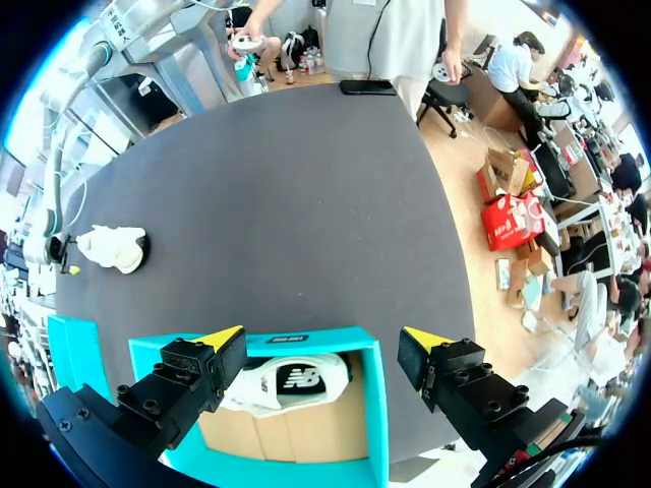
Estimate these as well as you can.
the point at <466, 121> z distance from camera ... 55.8 inches.
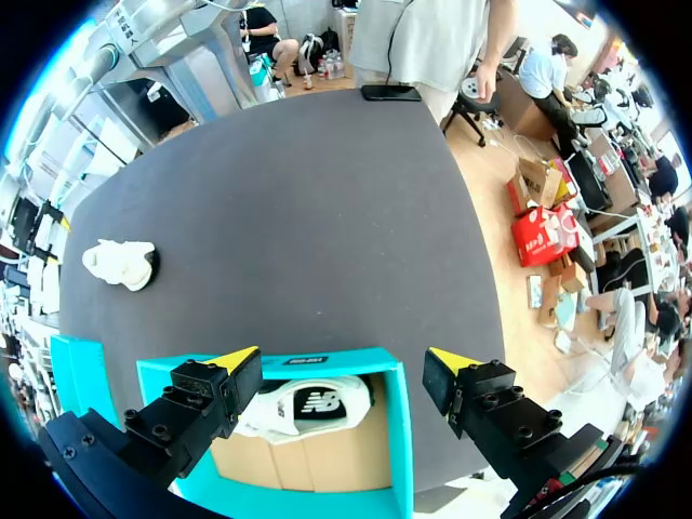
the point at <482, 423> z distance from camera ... 1.8 inches.
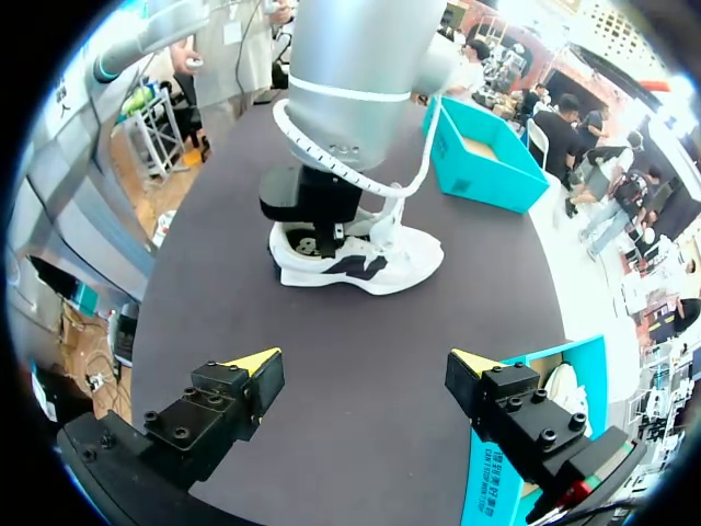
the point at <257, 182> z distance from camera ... 18.3 inches.
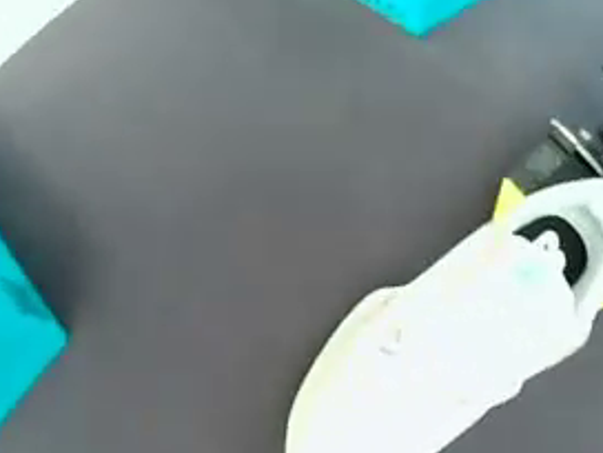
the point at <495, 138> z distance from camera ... 15.2 inches.
